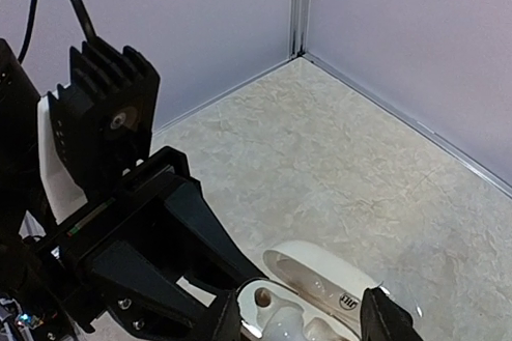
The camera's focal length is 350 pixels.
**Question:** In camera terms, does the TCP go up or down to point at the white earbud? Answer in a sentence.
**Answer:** The gripper, to aim squarely at the white earbud, must move in the image down.

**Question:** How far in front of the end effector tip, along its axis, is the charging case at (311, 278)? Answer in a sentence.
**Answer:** Moving straight along its axis, the tool tip reaches the level of the charging case after 0.023 m.

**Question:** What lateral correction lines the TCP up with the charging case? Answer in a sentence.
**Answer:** In the left-right direction, the charging case is displaced from the claw by 0.005 m right.

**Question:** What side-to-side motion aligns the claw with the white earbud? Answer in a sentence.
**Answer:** Measured left/right from the fingertips, the white earbud sits 0.004 m left.

